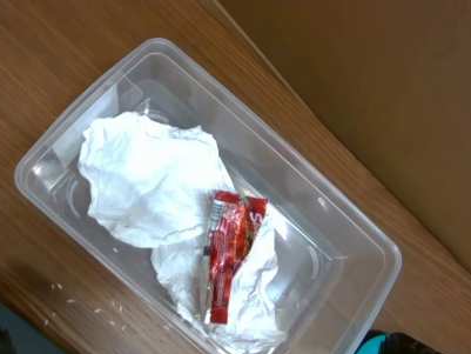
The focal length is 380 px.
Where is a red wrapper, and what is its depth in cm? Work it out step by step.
Pixel: (237, 212)
Edge pixels: (216, 322), (241, 196)
Apparent span = √((241 - 216)² + (322 - 196)²) = 128 px
Physical span ≈ 13.1 cm
Distance from the camera = focal length · physical span / apparent span = 380 · 13.1 / 128 = 38.9 cm
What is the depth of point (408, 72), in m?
0.360
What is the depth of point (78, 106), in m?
0.312
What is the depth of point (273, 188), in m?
0.439
